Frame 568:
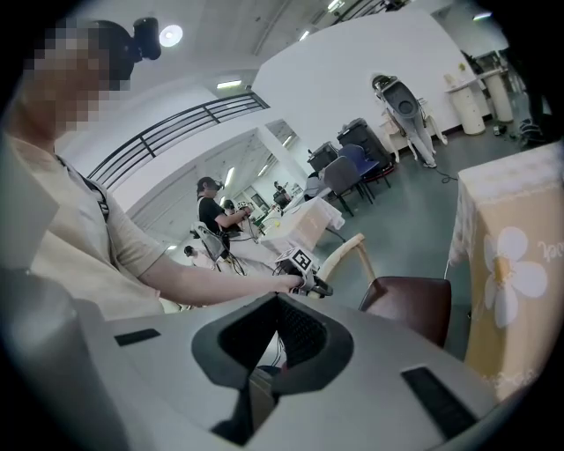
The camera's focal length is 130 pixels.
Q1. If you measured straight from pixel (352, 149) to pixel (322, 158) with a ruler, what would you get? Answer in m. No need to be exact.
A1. 0.8 m.

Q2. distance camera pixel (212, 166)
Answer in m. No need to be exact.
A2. 3.1 m.

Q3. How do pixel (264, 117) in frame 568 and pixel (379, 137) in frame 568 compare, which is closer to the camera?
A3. Pixel (379, 137) in frame 568.

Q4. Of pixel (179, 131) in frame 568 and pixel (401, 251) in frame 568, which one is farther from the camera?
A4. Pixel (179, 131) in frame 568.

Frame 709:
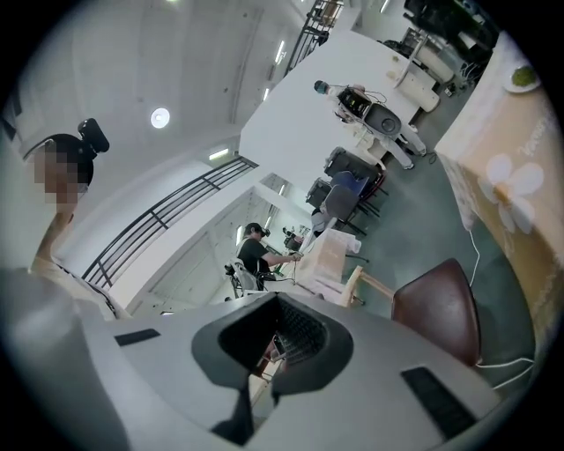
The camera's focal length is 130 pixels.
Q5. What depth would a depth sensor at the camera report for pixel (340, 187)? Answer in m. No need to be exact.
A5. 1.5 m.

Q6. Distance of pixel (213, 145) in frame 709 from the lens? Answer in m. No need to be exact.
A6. 4.0 m.

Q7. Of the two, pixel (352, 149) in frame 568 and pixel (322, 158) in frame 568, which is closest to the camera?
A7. Pixel (352, 149) in frame 568.

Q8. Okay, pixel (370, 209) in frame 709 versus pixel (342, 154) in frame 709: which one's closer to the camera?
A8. Pixel (370, 209) in frame 709.

